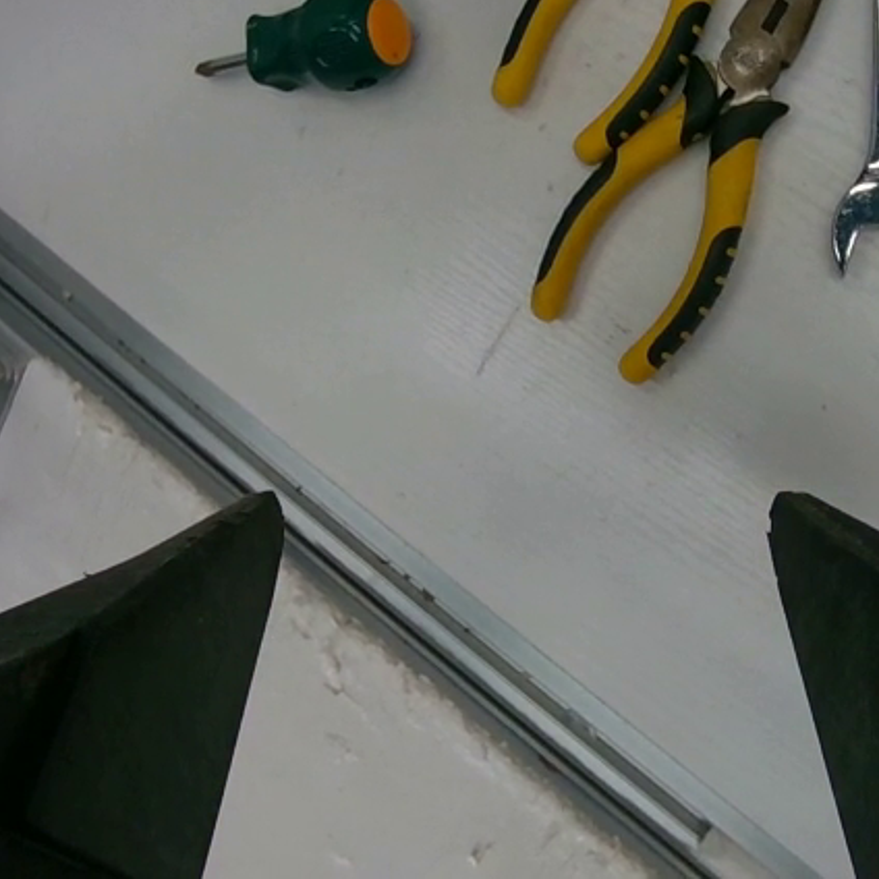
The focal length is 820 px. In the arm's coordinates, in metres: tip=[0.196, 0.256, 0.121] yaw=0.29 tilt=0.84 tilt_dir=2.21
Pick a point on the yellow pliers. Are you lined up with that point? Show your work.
Yellow pliers: pixel (726, 102)
Spot straight below the gripper: (669, 429)
Gap right in the image ≈ 0.020 m
Gap up in the image ≈ 0.102 m
Image right, in the arm's axes = (cos(yaw), sin(yaw)) = (cos(0.29), sin(0.29)) = (0.958, 0.286)
Image up, in the arm's axes = (-sin(yaw), cos(yaw)) = (-0.286, 0.958)
Move = gap right × image right + gap up × image up = 0.020 × (0.958, 0.286) + 0.102 × (-0.286, 0.958) = (-0.010, 0.103) m
Goal = tip + move = (0.196, 0.256) + (-0.010, 0.103) = (0.186, 0.359) m
Distance to move = √((-0.010)² + 0.103²) = 0.103 m
Lined up (within 0.02 m)? 0.103 ≥ 0.02, so no
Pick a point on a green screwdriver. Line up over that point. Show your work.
Green screwdriver: pixel (345, 40)
Spot straight below the gripper: (669, 429)
Gap right in the image ≈ -0.100 m
Gap up in the image ≈ 0.129 m
Image right, in the arm's axes = (cos(yaw), sin(yaw)) = (cos(0.29), sin(0.29)) = (0.958, 0.286)
Image up, in the arm's axes = (-sin(yaw), cos(yaw)) = (-0.286, 0.958)
Move = gap right × image right + gap up × image up = -0.100 × (0.958, 0.286) + 0.129 × (-0.286, 0.958) = (-0.133, 0.095) m
Goal = tip + move = (0.196, 0.256) + (-0.133, 0.095) = (0.063, 0.351) m
Distance to move = √((-0.133)² + 0.095²) = 0.163 m
Lined up before the move (within 0.02 m)? 0.163 ≥ 0.02, so no
